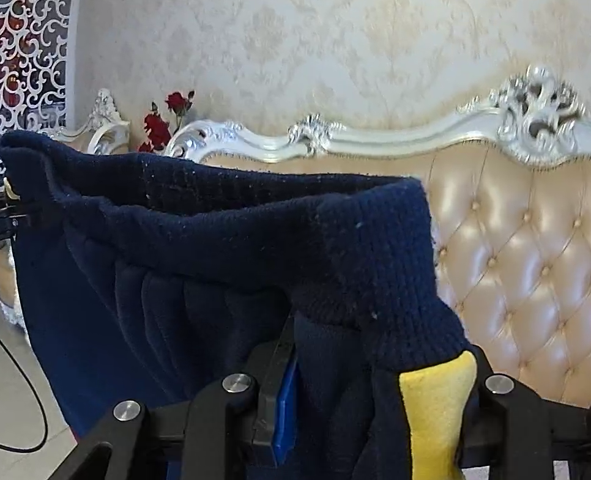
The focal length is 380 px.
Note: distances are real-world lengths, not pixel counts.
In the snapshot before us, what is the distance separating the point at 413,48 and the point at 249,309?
115.7 centimetres

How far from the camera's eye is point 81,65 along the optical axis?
219.7cm

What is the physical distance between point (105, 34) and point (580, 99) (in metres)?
2.536

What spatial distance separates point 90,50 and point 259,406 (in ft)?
9.215

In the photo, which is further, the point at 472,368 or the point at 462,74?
the point at 462,74

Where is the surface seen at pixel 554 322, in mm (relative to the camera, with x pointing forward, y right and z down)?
(753, 620, 221)

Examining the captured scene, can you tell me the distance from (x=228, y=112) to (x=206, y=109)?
0.139m

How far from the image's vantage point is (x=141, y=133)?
186.1 centimetres

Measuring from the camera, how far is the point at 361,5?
1076 millimetres

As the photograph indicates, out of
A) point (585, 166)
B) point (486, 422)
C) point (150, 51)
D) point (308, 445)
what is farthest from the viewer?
point (150, 51)

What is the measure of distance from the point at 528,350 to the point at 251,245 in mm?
959

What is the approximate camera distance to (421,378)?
0.071 meters

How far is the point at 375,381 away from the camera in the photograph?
0.249ft

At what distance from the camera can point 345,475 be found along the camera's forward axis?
8.8cm

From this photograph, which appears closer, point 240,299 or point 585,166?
point 240,299

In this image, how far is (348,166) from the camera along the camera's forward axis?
1130mm

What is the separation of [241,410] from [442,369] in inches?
1.74

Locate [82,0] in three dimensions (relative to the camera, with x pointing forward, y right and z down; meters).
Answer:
(2.099, -1.726, -1.698)

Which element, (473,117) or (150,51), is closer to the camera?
(473,117)

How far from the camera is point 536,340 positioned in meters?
0.784

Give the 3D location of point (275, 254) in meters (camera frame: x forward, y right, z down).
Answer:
(0.098, -0.005, 0.004)

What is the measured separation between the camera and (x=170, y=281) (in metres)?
0.131

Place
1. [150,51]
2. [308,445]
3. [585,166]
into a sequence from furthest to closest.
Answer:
[150,51]
[585,166]
[308,445]
